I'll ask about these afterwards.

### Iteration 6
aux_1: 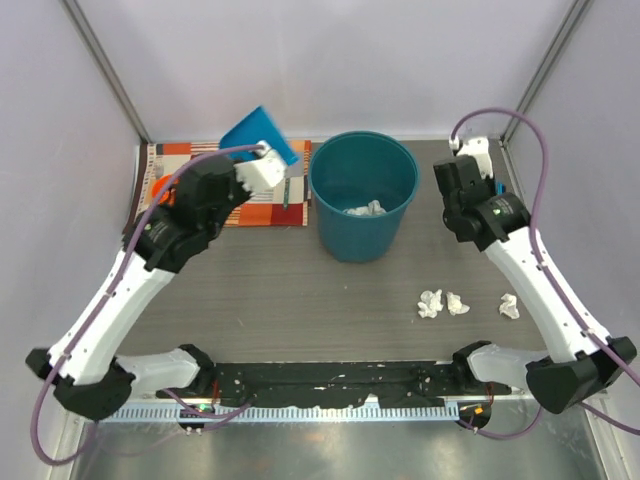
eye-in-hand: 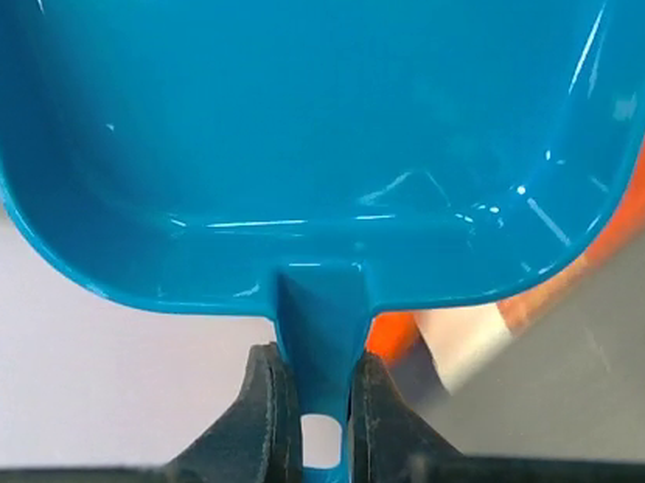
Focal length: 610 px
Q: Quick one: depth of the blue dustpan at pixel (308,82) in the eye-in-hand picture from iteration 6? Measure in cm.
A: 12.2 cm

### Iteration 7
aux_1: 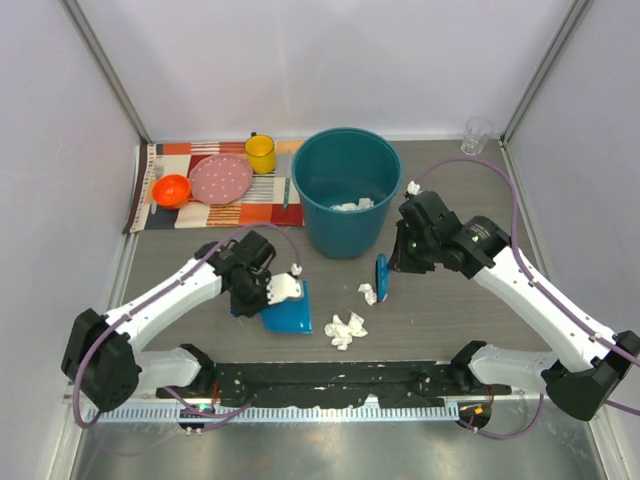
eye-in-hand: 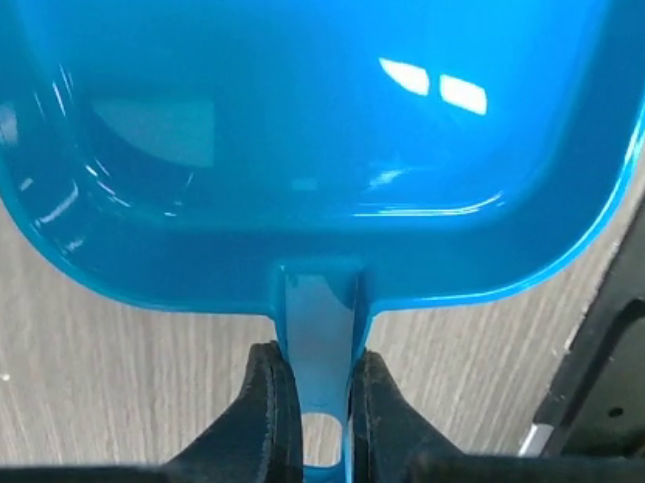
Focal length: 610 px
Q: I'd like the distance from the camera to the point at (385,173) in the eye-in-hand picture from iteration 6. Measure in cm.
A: 13.2 cm
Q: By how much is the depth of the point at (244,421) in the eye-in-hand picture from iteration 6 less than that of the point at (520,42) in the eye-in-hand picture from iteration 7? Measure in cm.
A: 2.3 cm
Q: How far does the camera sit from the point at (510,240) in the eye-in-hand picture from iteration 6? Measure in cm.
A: 12.7 cm
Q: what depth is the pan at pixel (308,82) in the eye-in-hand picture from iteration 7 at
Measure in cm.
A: 12.3 cm
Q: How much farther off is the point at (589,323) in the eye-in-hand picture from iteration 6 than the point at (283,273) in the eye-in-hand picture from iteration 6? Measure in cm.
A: 34.1 cm
